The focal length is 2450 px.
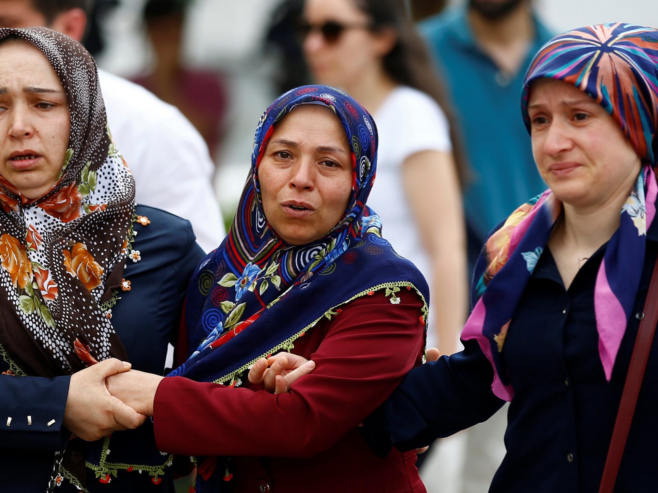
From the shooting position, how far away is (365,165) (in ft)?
18.7

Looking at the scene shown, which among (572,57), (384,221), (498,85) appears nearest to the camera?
(572,57)

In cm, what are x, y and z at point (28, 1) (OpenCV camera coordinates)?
(-96, -78, 777)

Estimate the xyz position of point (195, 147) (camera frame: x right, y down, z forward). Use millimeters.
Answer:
(-409, -303, 7494)

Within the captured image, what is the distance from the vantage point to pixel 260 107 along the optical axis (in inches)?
1246

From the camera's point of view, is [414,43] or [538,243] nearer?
[538,243]

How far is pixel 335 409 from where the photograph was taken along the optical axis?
5313mm

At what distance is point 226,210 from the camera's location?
54.4ft

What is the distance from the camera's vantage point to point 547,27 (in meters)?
11.8

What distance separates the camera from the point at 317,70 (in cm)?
952

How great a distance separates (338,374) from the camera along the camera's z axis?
5344 mm

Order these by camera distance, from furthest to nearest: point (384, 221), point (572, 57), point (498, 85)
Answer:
point (498, 85) > point (384, 221) > point (572, 57)

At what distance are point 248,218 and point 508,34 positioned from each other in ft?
17.9

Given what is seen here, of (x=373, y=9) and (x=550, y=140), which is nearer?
(x=550, y=140)

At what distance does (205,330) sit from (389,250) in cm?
47

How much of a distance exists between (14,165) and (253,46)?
91.5ft

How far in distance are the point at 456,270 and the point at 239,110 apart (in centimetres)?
2105

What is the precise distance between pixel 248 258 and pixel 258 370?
0.46 metres

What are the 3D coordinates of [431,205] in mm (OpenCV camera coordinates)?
(365, -147, 8737)

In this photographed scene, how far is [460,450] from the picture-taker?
13450mm

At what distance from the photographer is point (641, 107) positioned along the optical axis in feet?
16.4

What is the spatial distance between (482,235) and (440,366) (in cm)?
487

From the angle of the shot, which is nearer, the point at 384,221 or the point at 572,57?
the point at 572,57
